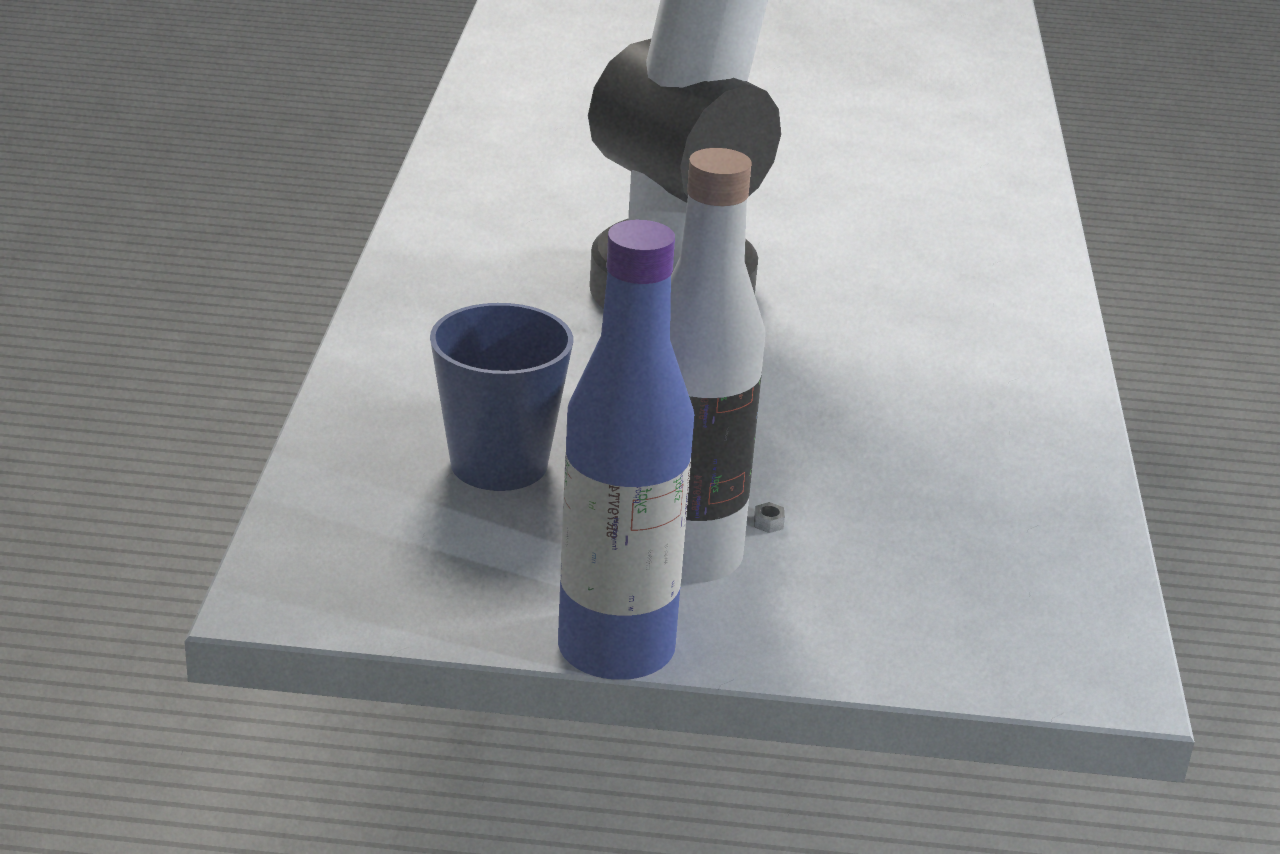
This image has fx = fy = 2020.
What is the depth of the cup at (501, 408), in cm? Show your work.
True span ≈ 10.7 cm
Endpoints: (501, 303), (501, 490)
Apparent span = 490 - 303 = 187 px
Distance from the camera = focal length × true span / apparent span = 2020 × 10.7 / 187 = 115.6 cm
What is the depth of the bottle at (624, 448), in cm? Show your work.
True span ≈ 5.8 cm
Endpoints: (566, 446), (690, 452)
Apparent span = √((690 - 566)² + (452 - 446)²) = 124 px
Distance from the camera = focal length × true span / apparent span = 2020 × 5.8 / 124 = 94.5 cm
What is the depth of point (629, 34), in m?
1.743
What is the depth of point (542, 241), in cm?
140.2
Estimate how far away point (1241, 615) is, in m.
2.193
